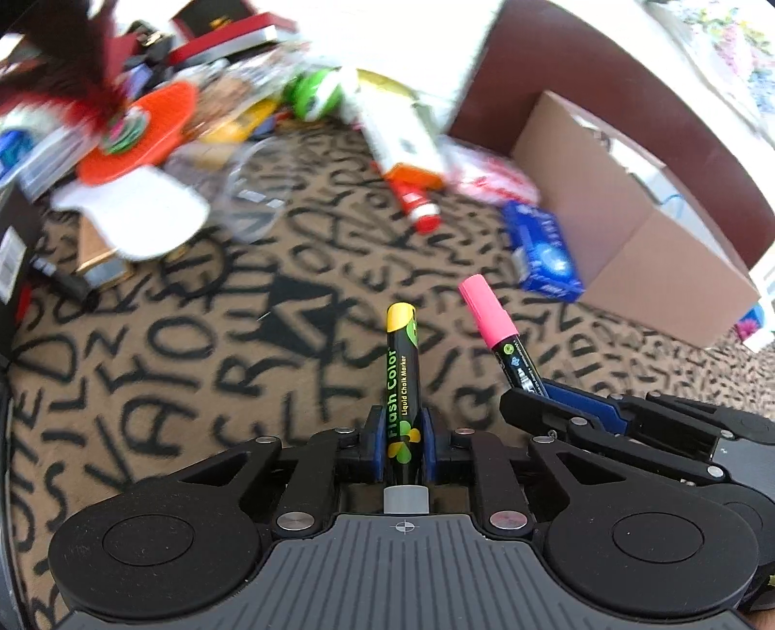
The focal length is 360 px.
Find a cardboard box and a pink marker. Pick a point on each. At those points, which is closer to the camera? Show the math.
Cardboard box: at (642, 267), depth ~ 25.9 cm
Pink marker: at (496, 326), depth ~ 18.3 cm
Depths: 18.3 < 25.9
Closer to the camera: pink marker
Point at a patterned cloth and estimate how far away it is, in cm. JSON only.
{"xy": [138, 388], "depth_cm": 13.9}
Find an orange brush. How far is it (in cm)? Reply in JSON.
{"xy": [170, 105], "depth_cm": 19.5}
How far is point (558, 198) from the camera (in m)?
0.34
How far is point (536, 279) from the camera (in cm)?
27.6
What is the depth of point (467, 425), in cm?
19.4
